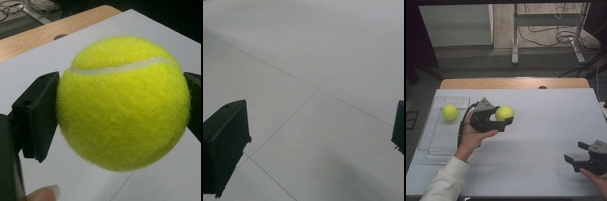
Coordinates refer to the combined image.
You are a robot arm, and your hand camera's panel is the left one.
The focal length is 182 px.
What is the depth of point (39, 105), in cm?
7.9
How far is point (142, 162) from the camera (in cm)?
8.5
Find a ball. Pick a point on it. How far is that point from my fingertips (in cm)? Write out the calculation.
Where the fingertips would meet: pixel (116, 92), depth: about 10.8 cm
Ball: pixel (123, 102), depth: about 7.5 cm
Ahead = object depth - fingertip depth = 7.5 - 10.8 = -3.3 cm
Right of the fingertips: about 0.1 cm
Down from the fingertips: about 0.5 cm
Total distance = sqrt(ahead^2 + right^2 + down^2) = sqrt((-3.3)^2 + 0.1^2 + 0.5^2) = 3.3 cm
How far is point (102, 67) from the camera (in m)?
0.081
